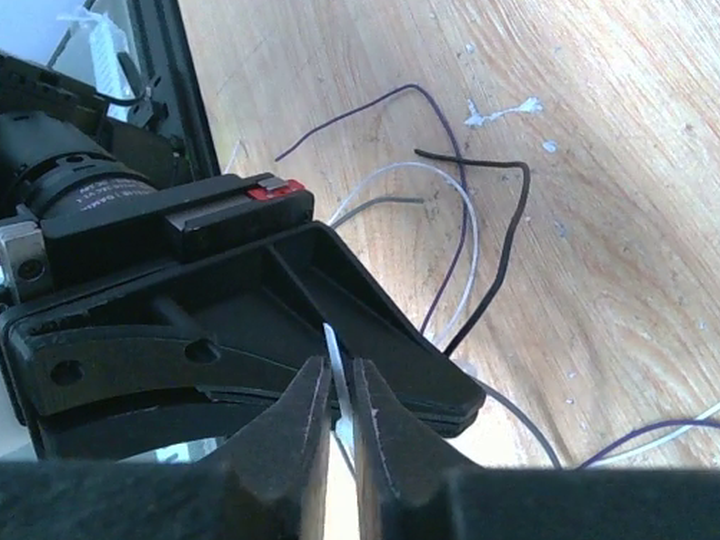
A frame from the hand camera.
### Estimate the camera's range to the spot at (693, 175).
21.9 cm

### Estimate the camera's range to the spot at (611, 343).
22.7 cm

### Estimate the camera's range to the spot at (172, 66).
48.8 cm

